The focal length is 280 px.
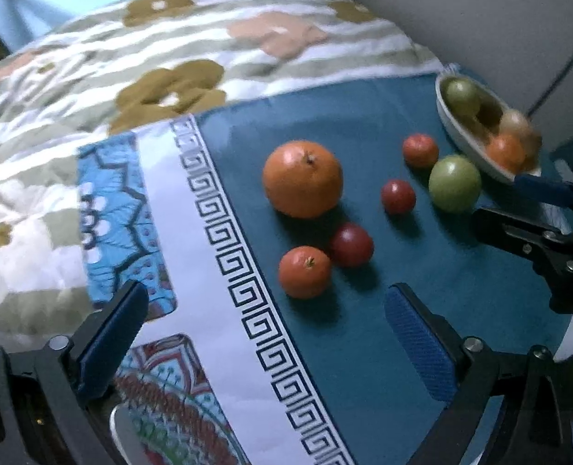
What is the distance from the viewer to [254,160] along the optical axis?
0.246m

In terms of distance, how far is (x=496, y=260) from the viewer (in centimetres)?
23.7

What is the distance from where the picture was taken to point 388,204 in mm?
229

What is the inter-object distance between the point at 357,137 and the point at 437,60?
0.715 meters

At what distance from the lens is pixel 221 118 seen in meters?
0.263

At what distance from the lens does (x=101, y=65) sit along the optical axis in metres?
0.544

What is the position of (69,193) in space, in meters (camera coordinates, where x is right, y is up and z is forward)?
(-0.220, 0.034, 0.225)

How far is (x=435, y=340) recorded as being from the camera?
7.5 cm

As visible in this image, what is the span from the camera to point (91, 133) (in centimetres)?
46.7

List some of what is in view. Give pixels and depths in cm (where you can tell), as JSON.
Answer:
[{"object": "white plate", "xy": [132, 441]}, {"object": "rumpled floral quilt", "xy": [159, 59], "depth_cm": 55.4}]

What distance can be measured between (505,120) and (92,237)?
0.496 meters

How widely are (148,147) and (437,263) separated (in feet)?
0.939

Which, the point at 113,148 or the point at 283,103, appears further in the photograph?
the point at 283,103

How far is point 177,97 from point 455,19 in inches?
39.46

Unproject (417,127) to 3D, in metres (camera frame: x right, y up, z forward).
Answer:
(0.160, 0.122, 0.299)

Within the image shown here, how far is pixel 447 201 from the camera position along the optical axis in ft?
0.741

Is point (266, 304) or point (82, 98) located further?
point (82, 98)

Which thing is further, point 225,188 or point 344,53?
point 344,53
